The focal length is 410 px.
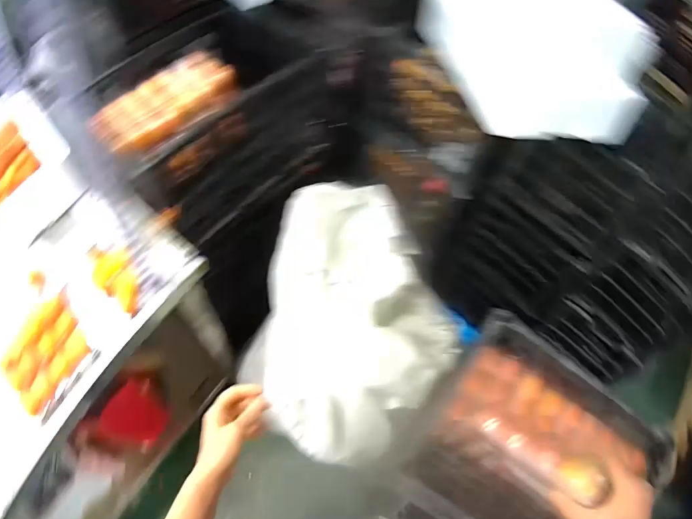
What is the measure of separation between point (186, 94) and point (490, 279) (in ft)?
3.229

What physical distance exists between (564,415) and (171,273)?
0.726 m

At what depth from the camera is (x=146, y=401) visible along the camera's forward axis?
92.8 centimetres

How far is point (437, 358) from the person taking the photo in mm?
779

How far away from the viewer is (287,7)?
0.852 metres

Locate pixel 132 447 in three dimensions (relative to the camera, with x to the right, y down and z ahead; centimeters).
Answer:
(-59.5, 50.1, 92.2)

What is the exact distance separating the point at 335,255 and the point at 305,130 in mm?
328

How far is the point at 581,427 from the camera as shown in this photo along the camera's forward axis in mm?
593

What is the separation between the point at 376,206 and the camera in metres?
0.880

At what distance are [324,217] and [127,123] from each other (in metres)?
0.449

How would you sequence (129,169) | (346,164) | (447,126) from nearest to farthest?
(129,169), (447,126), (346,164)

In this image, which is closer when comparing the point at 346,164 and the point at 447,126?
the point at 447,126

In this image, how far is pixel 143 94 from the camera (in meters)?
0.702

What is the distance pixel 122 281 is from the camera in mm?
631

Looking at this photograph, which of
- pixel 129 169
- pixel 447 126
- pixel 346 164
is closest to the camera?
pixel 129 169

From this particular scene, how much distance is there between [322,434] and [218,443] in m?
0.442

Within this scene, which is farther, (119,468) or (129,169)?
(119,468)

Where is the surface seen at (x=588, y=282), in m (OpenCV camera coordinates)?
(0.626, 0.056, 0.928)

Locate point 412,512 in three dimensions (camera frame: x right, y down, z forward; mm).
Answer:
(127, 524, 726)

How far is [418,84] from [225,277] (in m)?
0.669

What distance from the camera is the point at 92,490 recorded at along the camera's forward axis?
0.820 meters

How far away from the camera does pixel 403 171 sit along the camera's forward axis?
1.052 m
